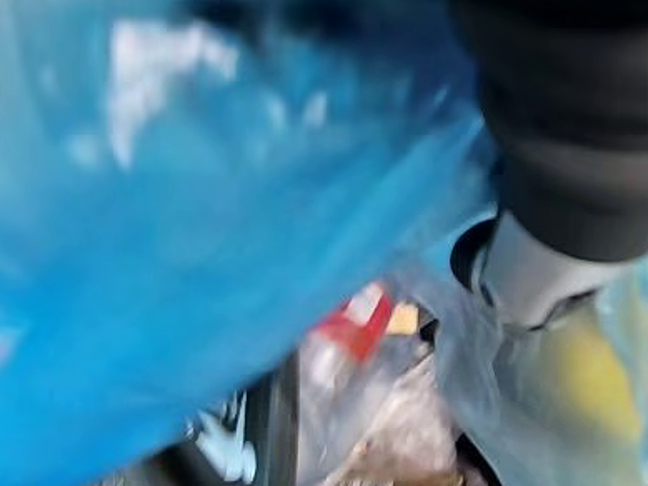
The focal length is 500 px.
depth reading for pixel <473, 12>: 61 millimeters
depth reading for pixel <533, 315>: 103 millimeters
depth reading for pixel <67, 20>: 79 millimeters
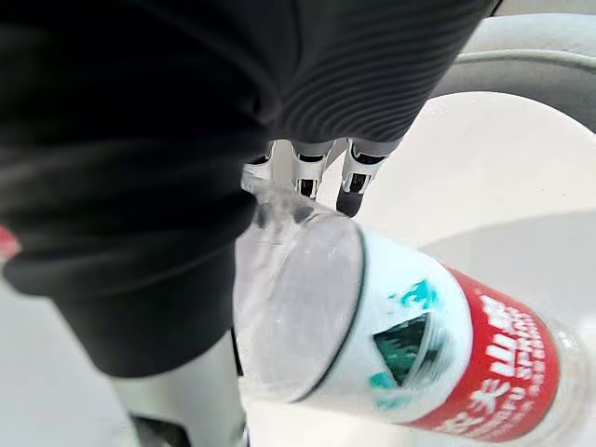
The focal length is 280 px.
depth reading for the bottle located at <399, 336>: 84 millimeters
depth reading for pixel <199, 399>: 67 millimeters
depth reading for pixel <188, 382>: 65 millimeters
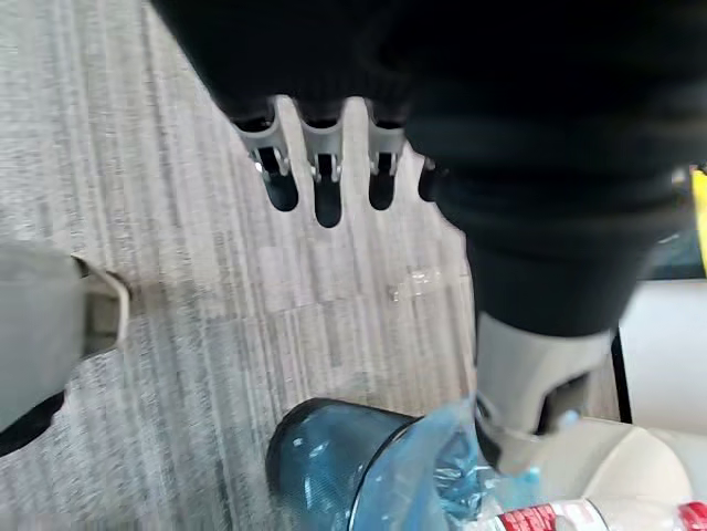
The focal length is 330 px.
depth reading for the bin located at <330, 471>: 387 millimeters
depth reading for pixel <370, 392>: 653 millimeters
depth reading for pixel <49, 70>: 392 millimeters
